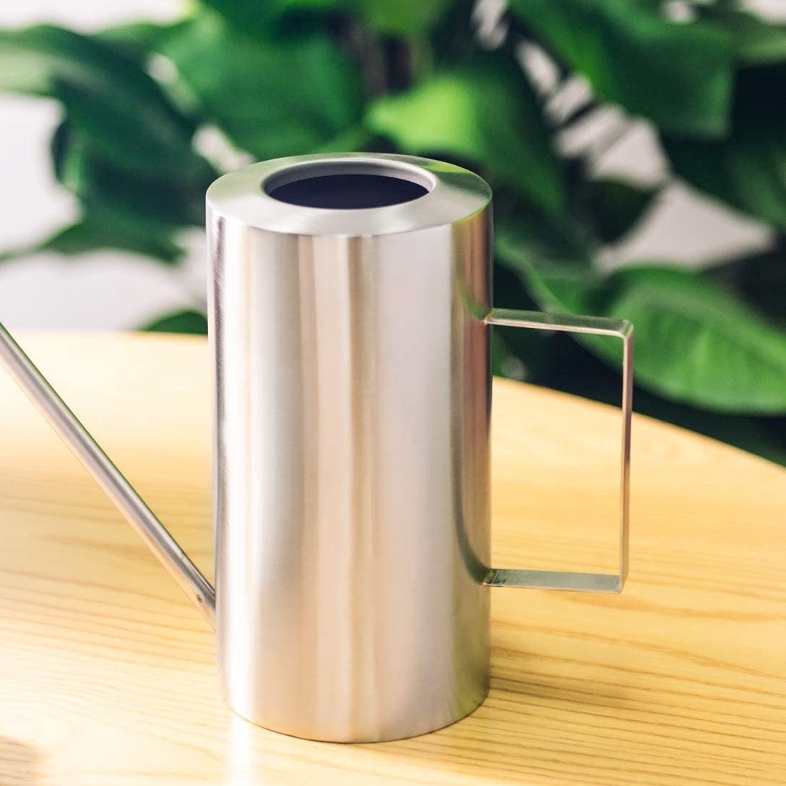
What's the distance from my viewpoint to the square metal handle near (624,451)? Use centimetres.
Around 69.1 centimetres.
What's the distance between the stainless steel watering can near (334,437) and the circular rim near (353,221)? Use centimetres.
Around 7.3 centimetres.
